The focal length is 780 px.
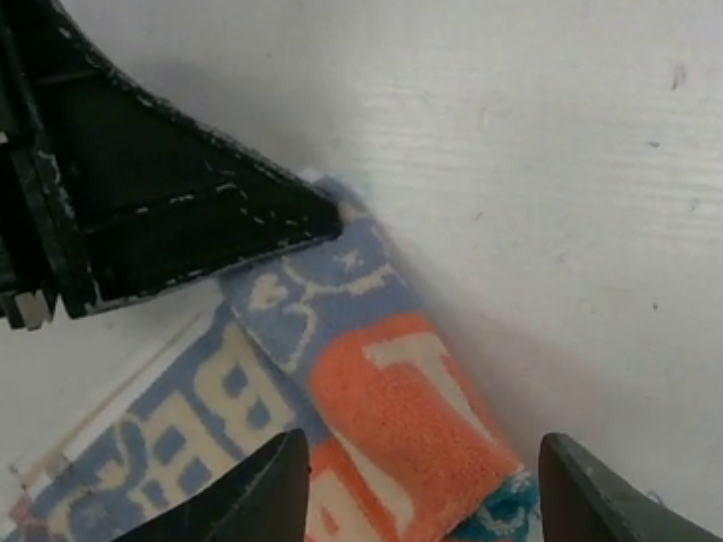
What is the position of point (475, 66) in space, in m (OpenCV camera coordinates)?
(0.037, -0.064, 0.254)

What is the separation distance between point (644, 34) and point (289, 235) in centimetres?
12.3

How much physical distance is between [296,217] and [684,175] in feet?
0.388

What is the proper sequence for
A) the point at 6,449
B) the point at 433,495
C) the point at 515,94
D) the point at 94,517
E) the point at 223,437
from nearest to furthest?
the point at 433,495 → the point at 515,94 → the point at 223,437 → the point at 94,517 → the point at 6,449

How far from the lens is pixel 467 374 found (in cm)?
25.4

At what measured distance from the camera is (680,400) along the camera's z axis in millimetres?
228

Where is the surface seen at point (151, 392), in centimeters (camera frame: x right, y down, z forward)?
(-7.7, 4.5, 29.3)

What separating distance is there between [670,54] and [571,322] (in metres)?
0.084

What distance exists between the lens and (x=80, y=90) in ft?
0.711

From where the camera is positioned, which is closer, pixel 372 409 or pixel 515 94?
pixel 372 409

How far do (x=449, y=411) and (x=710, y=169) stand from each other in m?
0.105

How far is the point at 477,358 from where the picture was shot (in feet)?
0.831

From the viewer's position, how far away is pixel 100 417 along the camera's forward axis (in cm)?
30.3

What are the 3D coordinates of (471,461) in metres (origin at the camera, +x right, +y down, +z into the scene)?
(0.029, 0.050, 0.199)

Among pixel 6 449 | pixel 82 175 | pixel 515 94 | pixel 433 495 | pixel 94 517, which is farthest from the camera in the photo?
pixel 6 449

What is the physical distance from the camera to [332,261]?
0.819 ft

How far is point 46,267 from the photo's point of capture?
21.6cm

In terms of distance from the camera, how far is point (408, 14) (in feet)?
0.862

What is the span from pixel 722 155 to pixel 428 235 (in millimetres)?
93

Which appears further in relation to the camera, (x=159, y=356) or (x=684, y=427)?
(x=159, y=356)

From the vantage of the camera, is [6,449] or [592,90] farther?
[6,449]

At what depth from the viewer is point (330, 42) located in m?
0.274

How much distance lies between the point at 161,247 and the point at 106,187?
0.074ft
